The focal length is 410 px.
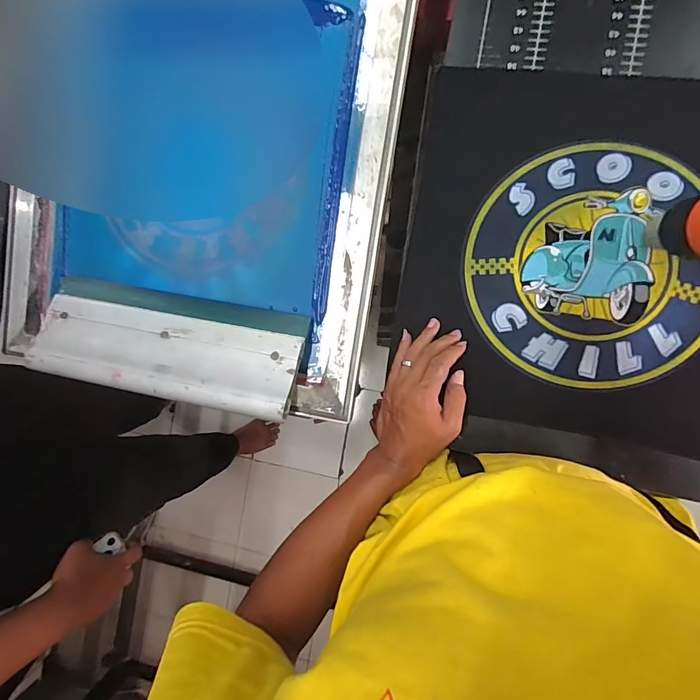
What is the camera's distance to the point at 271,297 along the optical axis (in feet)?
1.638

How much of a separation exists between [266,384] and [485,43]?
0.463 m

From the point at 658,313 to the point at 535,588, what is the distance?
1.152ft

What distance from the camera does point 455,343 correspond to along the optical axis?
18.00 inches

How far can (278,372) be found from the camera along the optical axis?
464mm

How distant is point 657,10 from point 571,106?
0.400 feet

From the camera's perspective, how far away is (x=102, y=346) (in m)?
0.488

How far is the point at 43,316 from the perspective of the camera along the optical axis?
0.525 m

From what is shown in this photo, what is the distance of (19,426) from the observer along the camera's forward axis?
2.308 ft

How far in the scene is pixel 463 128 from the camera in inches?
19.63

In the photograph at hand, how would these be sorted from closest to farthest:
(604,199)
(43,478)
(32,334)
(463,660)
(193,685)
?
(463,660) < (193,685) < (604,199) < (32,334) < (43,478)

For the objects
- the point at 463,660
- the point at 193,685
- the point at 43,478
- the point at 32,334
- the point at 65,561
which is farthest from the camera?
the point at 43,478

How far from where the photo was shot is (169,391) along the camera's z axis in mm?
463

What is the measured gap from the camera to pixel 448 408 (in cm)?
44.2

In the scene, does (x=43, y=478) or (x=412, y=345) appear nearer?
(x=412, y=345)

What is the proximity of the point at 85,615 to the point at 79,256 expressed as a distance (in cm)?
50.5

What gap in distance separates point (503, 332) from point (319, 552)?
30.9 centimetres

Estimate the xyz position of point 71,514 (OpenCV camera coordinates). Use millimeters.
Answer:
(-490, 288, 712)

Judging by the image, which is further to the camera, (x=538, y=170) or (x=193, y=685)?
(x=538, y=170)

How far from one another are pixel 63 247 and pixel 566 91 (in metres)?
0.643

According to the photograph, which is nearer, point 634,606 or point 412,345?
point 634,606

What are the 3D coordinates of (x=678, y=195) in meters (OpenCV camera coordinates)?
(0.348, -0.164, 0.450)

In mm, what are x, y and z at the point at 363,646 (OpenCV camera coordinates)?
(7, 159, 223)
